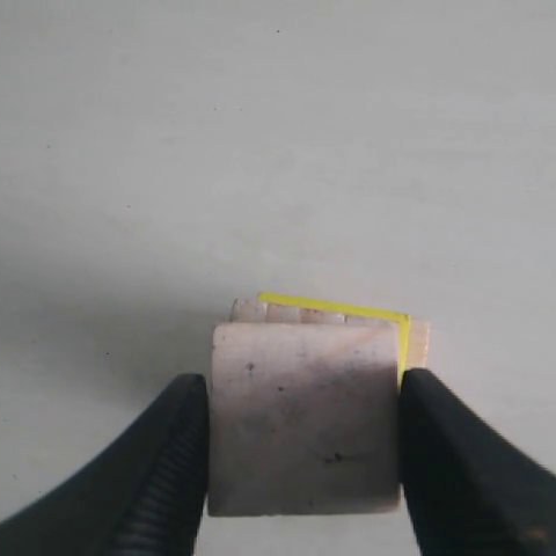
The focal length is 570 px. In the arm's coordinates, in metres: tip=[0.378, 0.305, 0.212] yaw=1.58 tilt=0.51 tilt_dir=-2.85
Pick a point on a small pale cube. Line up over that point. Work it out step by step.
Small pale cube: pixel (305, 417)
Spot straight below the gripper: (303, 416)
Offset right in the image ~ 0.001 m
Offset up in the image ~ 0.000 m
Image right, in the arm's axes = (cos(yaw), sin(yaw)) = (cos(1.58), sin(1.58)) = (-0.009, 1.000)
Image up, in the arm's axes = (-sin(yaw), cos(yaw)) = (-1.000, -0.009)
Move = offset right * image right + offset up * image up = 0.001 * (-0.009, 1.000) + 0.000 * (-1.000, -0.009) = (0.000, 0.001) m
Goal = tip + move = (0.378, 0.305) + (0.000, 0.001) = (0.378, 0.306) m
Distance to move = sqrt(0.000**2 + 0.001**2) = 0.001 m
Lined up to begin with (within 0.02 m)? 0.001 < 0.02, so yes
